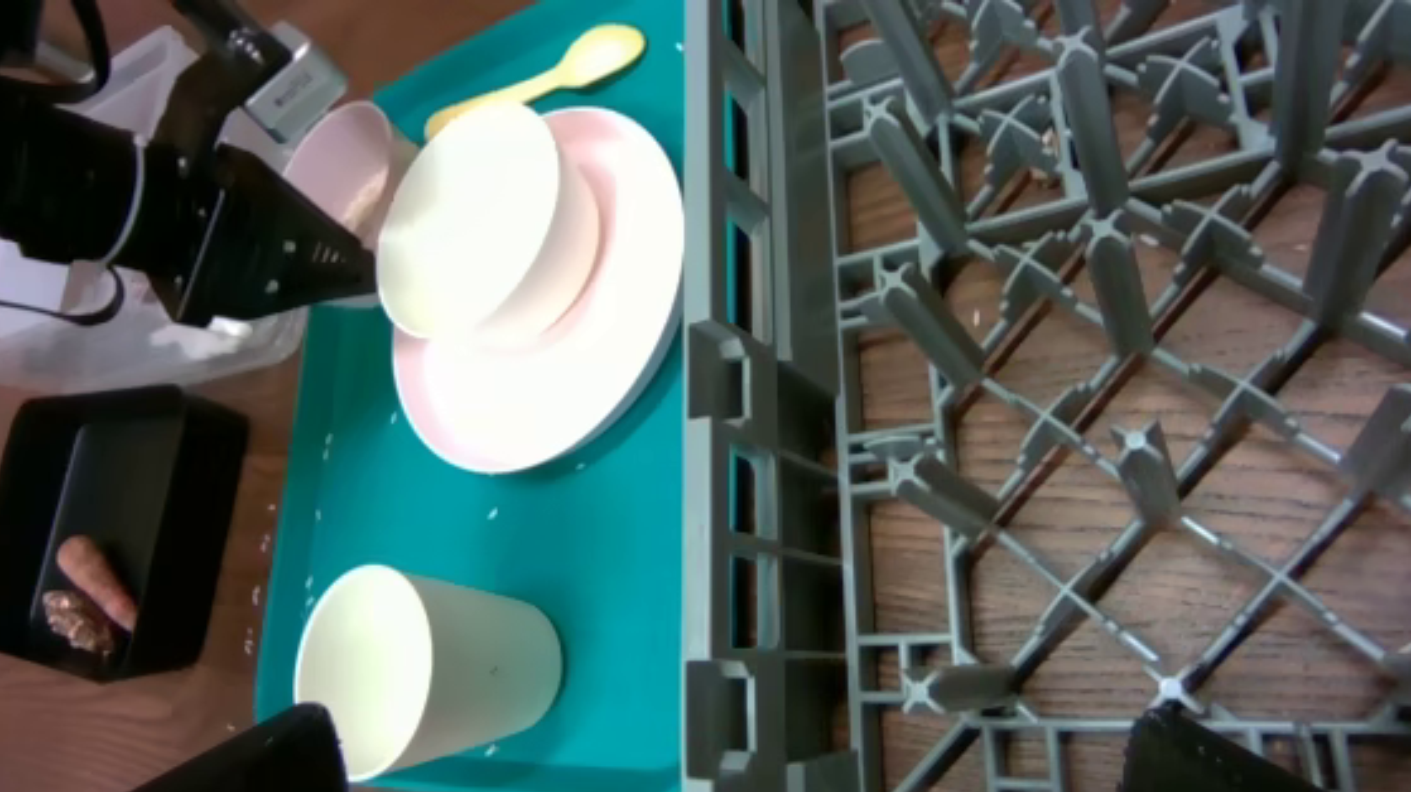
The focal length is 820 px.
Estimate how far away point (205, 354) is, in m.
0.553
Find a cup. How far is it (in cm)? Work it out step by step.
Pixel: (430, 657)
Endpoints: (397, 571), (452, 752)
Size in pixels = √((452 − 397)² + (752 − 571)²) = 189 px
Real size ≈ 7.1 cm
Depth = focal length × real size ÷ size in pixels = 820 × 7.1 ÷ 189 = 30.8 cm
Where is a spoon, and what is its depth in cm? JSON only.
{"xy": [612, 46], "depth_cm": 42.5}
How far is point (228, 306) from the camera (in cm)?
36.3
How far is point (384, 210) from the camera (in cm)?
44.4
